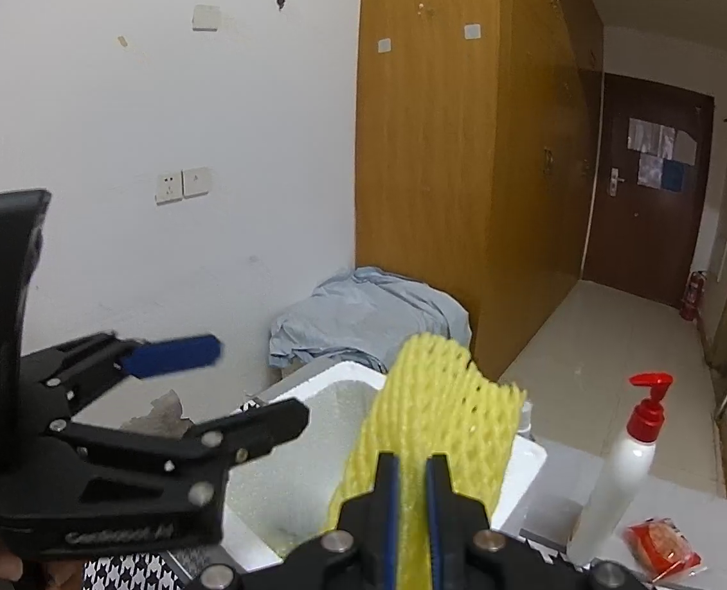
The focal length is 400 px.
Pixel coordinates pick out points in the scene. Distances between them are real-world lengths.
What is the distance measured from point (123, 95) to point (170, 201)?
1.166ft

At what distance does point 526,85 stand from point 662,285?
2.682 m

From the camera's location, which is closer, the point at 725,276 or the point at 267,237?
the point at 267,237

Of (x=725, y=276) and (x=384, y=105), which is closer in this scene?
(x=384, y=105)

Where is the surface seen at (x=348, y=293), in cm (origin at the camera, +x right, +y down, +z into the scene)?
(-6.0, -0.6, 154.2)

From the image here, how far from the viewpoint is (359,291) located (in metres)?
1.551

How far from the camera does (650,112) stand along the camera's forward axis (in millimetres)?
2524

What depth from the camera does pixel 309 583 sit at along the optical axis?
0.059 m

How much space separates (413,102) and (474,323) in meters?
0.877

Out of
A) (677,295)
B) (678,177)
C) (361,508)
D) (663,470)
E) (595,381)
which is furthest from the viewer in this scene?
(677,295)

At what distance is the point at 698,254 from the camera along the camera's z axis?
2.554 m

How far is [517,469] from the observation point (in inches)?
7.92

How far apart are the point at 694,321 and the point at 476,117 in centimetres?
289.1

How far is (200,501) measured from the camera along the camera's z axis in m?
0.093

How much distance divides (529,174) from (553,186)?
0.469 meters

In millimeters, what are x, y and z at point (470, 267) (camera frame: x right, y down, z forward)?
(385, -106, 1394)

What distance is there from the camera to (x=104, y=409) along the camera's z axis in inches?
37.17

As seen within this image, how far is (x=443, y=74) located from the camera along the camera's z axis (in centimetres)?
122.7

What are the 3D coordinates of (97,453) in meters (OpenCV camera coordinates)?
(-0.093, 0.048, 0.103)

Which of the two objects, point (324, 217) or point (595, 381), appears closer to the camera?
point (324, 217)

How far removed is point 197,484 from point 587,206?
3.570 meters

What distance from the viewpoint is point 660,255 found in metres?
2.814

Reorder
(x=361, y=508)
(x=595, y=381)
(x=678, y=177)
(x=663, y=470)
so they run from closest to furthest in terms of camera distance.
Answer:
(x=361, y=508) → (x=663, y=470) → (x=595, y=381) → (x=678, y=177)
